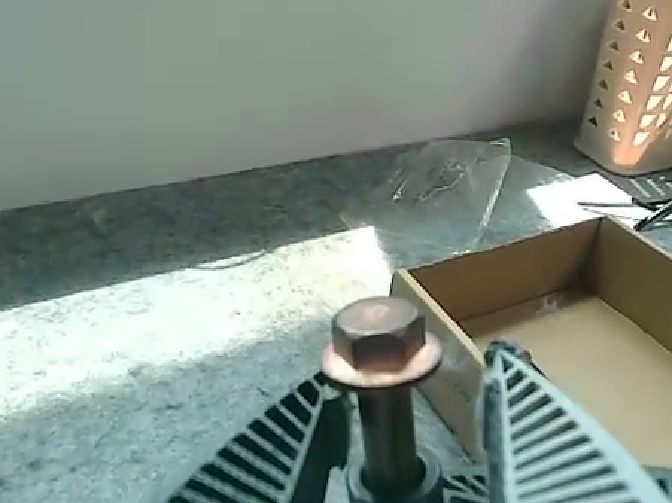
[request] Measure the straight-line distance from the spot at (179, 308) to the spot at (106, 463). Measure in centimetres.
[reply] Roughly 10.5 cm.
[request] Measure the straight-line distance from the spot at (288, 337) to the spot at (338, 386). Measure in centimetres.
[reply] Roughly 25.0 cm.
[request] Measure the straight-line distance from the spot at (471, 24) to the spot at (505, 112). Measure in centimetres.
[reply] Roughly 10.0 cm.
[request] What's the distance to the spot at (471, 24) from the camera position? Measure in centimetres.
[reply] Maybe 53.8 cm.
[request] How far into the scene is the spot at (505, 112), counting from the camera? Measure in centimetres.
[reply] Looks like 60.8 cm.
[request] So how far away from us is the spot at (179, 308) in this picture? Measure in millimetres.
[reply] It's 376 mm away.
